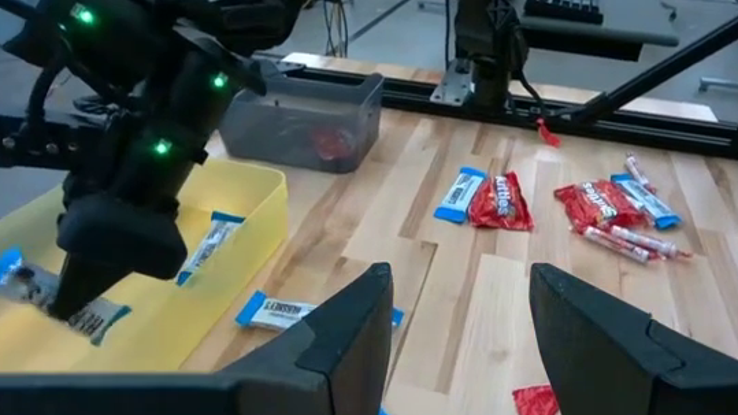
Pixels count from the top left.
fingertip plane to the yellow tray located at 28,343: 7.2 in
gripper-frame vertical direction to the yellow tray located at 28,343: Down
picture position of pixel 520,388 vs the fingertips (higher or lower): Lower
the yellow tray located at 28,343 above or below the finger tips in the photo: Below
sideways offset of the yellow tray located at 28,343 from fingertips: Left by 12.4 in
